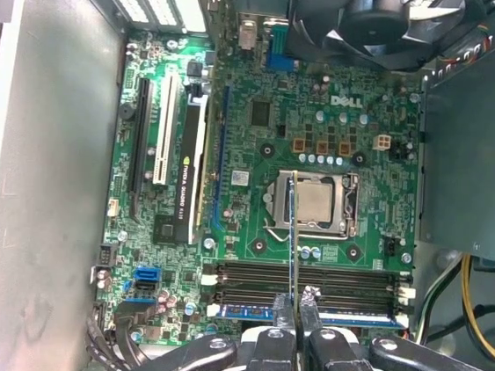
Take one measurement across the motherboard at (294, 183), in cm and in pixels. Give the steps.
Actual size ~ 24.5 cm
Edge pixels: (112, 173), (417, 191)
Size in pixels = sqrt((417 - 112)**2 + (191 - 173)**2) = 306 px
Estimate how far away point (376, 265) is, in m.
0.279
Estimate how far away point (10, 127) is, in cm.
16.3
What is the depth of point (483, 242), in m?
0.212
